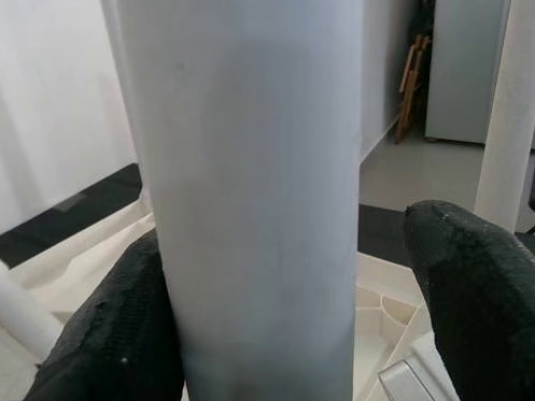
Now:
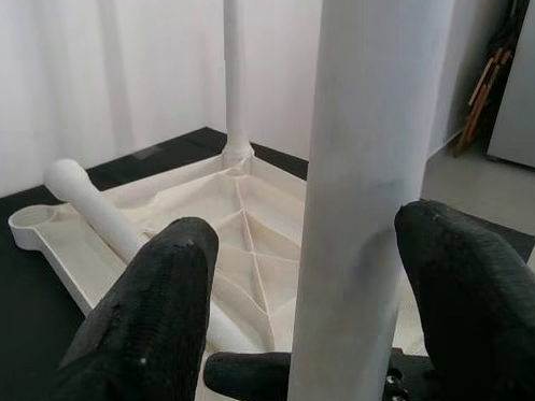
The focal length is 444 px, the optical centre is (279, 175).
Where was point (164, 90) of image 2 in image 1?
[71, 142]
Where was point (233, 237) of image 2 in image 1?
hidden
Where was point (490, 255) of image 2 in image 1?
on the gripper
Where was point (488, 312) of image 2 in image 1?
on the gripper
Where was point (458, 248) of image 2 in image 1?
on the gripper
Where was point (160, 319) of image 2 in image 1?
on the gripper
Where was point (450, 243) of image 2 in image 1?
on the gripper
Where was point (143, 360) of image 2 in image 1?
on the gripper
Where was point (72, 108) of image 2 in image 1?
out of view
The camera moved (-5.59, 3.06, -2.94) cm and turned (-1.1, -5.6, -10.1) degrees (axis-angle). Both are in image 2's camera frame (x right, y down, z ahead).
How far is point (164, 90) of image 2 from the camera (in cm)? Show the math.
Same point in image 1: (71, 142)
Lens distortion: small
Corrected for the turn = (71, 142) rotated by (1.1, 5.6, 10.1) degrees = (130, 104)
Shift in x = 130 - 164 = -34 px
Pixels from centre = 130 - 279 = -149 px
Depth = (focal length × move right - pixels from centre × move ahead) / shift = (444 × (-5.59) - (-149) × (-2.94)) / (-34) = (-2481.96 - 438.06) / (-34) = -2920.02 / (-34) = 85.9 cm
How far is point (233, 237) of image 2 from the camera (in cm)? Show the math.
Same point in image 1: hidden, so can't triangulate
Depth ≈ 55.5 cm
